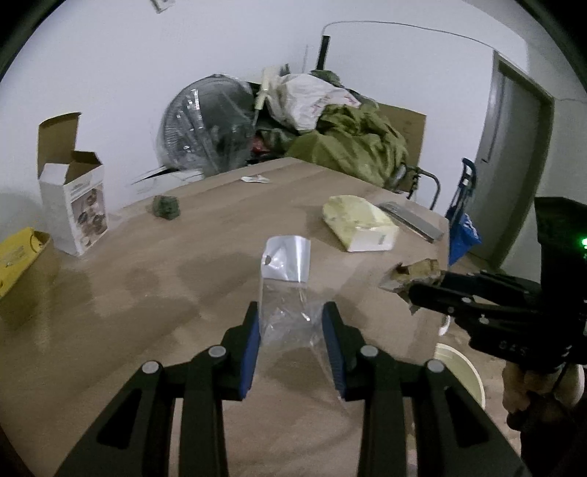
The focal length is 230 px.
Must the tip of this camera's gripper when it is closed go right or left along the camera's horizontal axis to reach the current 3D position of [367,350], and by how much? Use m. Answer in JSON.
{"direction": "right", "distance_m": 0.029}

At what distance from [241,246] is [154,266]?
13.4 centimetres

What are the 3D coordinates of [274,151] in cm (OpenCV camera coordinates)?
(-7.0, -41.8, 90.8)

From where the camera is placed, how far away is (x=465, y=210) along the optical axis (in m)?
1.016

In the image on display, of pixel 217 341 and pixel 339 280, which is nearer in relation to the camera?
pixel 217 341

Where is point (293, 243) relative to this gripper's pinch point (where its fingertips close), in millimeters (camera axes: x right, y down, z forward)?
(2, -38, 1)

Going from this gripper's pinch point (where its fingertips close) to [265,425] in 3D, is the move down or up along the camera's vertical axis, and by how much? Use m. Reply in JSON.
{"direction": "down", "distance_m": 0.110}

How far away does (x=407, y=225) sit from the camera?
47.9cm

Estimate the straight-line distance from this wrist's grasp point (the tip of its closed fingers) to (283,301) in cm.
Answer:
0.7

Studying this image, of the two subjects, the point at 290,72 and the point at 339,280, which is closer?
the point at 339,280

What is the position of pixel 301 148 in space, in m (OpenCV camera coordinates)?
(0.040, -0.378, 0.790)

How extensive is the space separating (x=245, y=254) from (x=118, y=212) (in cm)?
30.7

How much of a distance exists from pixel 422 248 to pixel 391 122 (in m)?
1.750

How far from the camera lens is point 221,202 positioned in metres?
0.448

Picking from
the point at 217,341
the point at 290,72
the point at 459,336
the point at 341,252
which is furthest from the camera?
the point at 290,72

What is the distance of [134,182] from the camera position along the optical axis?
0.609 m

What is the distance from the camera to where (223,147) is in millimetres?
689

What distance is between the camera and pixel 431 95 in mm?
1350

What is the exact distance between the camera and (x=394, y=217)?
50.2cm

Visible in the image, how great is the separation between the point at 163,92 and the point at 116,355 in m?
0.767

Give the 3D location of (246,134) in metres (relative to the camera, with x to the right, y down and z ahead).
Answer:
(-0.147, -0.380, 0.677)

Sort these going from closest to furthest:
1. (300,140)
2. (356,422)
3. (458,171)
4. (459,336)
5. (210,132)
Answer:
(356,422), (210,132), (300,140), (459,336), (458,171)

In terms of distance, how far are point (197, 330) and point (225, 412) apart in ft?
0.303

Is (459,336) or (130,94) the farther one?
(459,336)

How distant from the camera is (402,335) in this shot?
9.26 inches

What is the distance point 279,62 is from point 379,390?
167.1cm

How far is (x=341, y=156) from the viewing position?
29.31 inches
